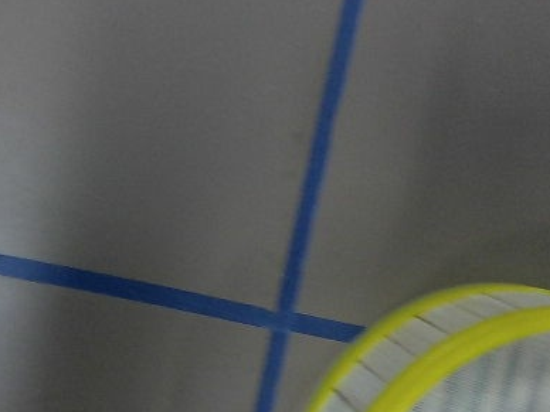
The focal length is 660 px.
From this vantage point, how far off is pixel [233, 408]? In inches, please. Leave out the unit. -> 13.0
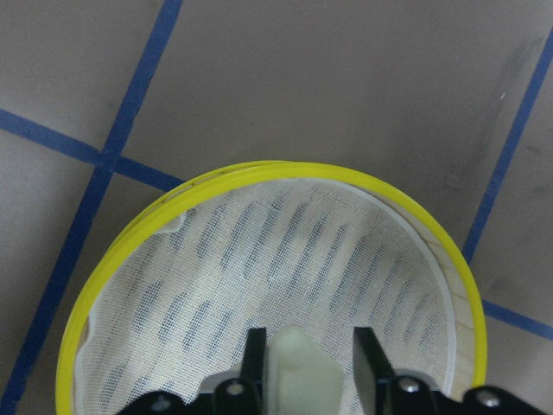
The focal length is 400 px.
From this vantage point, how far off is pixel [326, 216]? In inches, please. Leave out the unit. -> 9.1
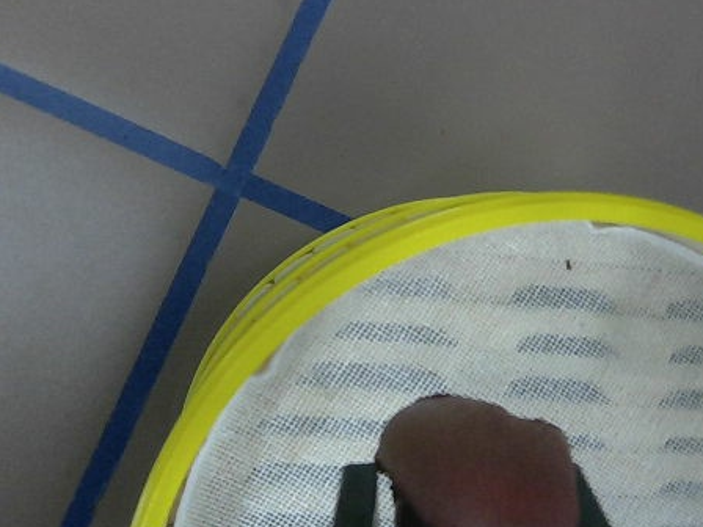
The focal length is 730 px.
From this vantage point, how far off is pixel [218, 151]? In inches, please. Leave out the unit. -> 11.3
